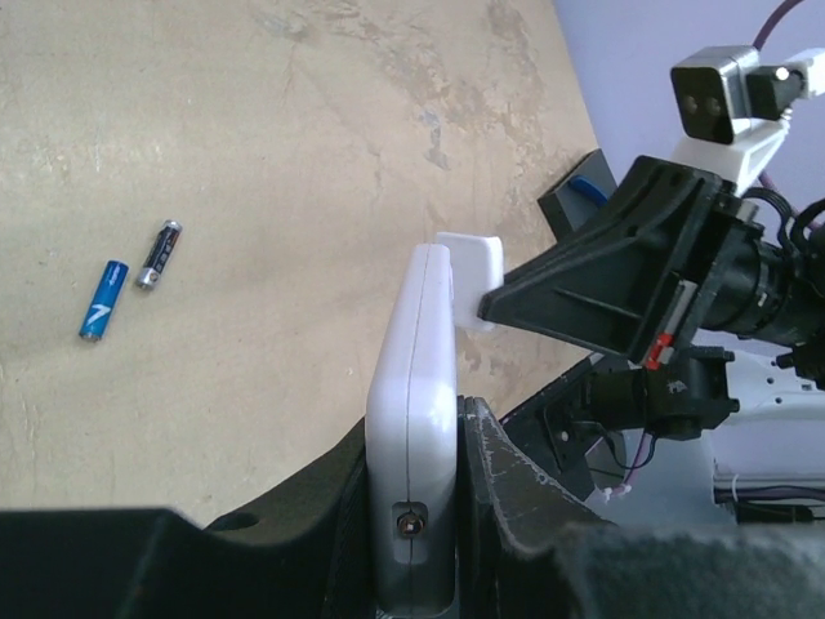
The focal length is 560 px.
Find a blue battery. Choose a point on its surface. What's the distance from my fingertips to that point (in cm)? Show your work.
Where the fingertips would meet: pixel (431, 405), depth ~ 14.8 cm
Blue battery: pixel (108, 289), depth ~ 28.5 cm
Forward = object depth - fingertip depth = 28.5 - 14.8 = 13.7 cm
Right of the fingertips ~ -17.5 cm
Down from the fingertips ~ -3.7 cm
Straight-line distance = sqrt(forward**2 + right**2 + down**2) = sqrt(13.7**2 + (-17.5)**2 + (-3.7)**2) = 22.5 cm
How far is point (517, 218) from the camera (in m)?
0.595
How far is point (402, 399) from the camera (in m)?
0.098
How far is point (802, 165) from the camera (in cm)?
67.6
